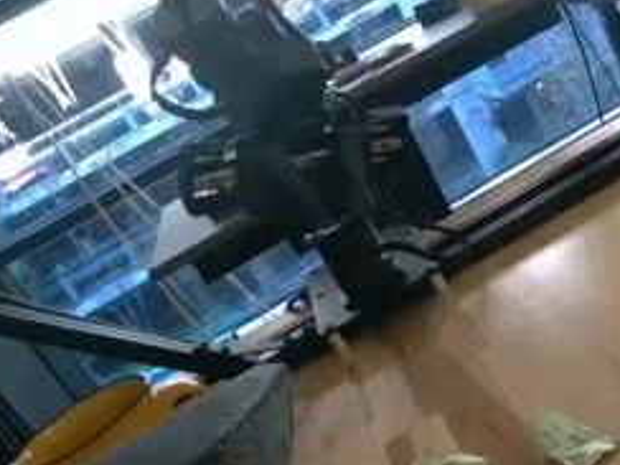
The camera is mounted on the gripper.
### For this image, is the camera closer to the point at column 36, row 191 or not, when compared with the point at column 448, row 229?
no

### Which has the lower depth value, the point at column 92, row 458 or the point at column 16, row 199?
point at column 92, row 458

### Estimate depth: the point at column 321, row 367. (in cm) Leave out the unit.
75.0

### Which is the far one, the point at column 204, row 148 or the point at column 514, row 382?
point at column 204, row 148

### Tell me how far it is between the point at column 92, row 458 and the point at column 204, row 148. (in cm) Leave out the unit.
22.3

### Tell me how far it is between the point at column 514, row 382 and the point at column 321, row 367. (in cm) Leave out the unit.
25.2

